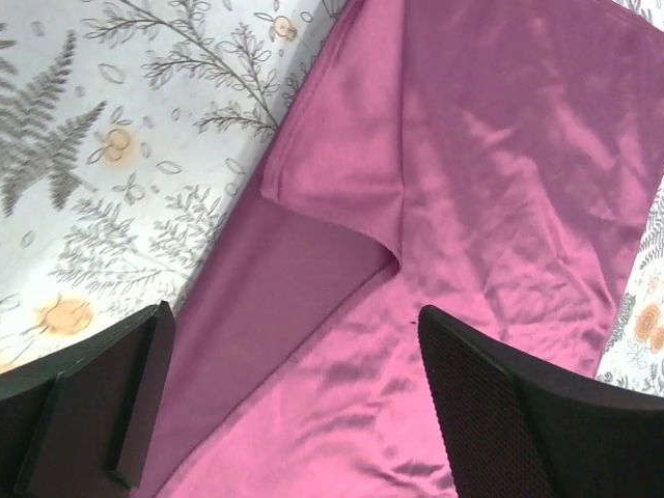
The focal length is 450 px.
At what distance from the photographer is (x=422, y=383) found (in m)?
0.322

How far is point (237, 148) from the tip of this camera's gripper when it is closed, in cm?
10.2

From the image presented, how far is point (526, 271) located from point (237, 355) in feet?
0.753

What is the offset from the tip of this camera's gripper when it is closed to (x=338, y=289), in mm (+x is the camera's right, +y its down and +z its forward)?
(17, 4, 118)

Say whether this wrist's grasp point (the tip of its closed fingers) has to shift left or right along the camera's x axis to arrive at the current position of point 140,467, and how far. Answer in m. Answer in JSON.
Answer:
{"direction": "left", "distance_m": 0.039}

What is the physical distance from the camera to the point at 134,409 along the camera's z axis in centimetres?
11.0

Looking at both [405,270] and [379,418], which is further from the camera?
[379,418]

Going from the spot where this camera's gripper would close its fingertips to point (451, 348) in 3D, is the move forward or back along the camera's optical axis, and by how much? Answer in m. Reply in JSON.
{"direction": "back", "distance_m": 0.032}

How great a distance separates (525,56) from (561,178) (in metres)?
0.098

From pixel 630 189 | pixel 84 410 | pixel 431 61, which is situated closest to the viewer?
pixel 84 410

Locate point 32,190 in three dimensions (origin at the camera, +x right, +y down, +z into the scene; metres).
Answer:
(-0.125, -0.025, 0.176)

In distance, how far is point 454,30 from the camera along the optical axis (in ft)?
0.859

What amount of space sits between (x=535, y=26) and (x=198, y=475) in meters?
0.344

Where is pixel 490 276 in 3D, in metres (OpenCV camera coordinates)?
(0.113, 0.020, 0.330)

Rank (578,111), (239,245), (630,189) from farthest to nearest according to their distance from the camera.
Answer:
(630,189) > (578,111) > (239,245)

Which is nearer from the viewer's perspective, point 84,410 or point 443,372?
point 84,410

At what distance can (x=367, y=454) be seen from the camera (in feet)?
1.029

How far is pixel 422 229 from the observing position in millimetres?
287

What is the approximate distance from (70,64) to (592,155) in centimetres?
35.4

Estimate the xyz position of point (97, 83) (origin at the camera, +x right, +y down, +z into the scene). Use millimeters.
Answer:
(-98, -69, 179)

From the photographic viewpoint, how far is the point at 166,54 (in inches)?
7.47

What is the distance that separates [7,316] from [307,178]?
6.09 inches

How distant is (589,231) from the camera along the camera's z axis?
377 millimetres

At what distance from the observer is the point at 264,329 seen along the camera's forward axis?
24.8 cm

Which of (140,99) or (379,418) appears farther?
(379,418)

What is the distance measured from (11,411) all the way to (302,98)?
19.5 cm

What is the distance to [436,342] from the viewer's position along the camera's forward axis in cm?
12.9
